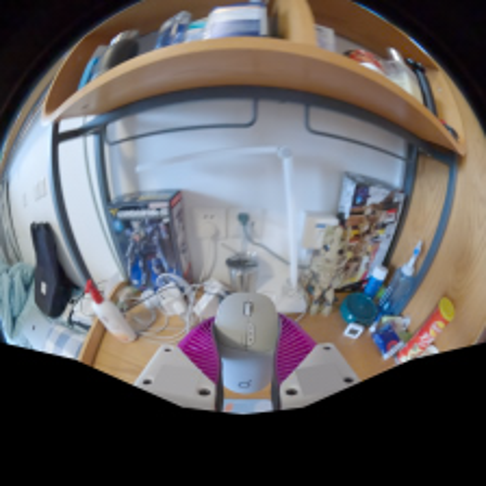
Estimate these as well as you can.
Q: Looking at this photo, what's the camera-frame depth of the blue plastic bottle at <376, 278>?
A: 45 cm
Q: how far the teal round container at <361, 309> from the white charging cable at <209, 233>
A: 50 cm
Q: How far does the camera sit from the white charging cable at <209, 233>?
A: 51 cm
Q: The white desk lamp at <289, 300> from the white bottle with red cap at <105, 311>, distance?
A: 48 cm
